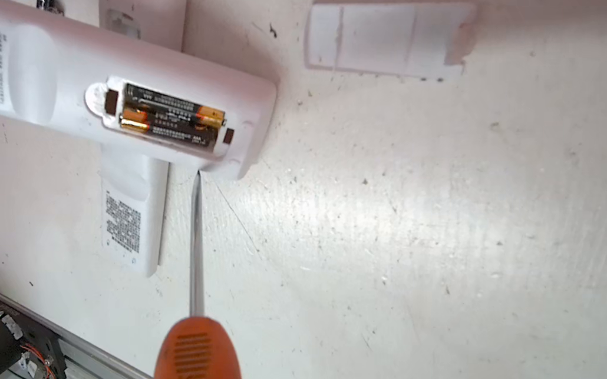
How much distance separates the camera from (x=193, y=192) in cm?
23.7

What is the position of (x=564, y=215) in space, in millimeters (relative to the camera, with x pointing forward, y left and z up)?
(169, -88, -9)

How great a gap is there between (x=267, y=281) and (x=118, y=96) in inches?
5.18

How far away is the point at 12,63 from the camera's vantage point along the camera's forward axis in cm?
15.1

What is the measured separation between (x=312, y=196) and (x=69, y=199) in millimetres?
221

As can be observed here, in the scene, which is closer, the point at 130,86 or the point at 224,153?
the point at 130,86

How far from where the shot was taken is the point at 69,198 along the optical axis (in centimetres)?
29.9

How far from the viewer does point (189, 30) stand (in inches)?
7.83

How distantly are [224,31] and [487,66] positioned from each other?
110 millimetres

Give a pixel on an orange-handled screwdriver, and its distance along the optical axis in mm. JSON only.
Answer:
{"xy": [196, 375], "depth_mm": 87}

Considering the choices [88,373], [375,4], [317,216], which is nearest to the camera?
[375,4]

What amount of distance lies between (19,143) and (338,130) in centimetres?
28.6

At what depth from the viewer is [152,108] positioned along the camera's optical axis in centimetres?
17.2

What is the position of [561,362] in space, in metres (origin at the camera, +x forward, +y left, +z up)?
(0.188, -0.099, -0.066)

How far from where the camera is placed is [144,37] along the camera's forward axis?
0.610 feet

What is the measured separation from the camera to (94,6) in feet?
0.714

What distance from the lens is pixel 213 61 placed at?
0.200 metres

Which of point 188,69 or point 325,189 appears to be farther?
point 325,189
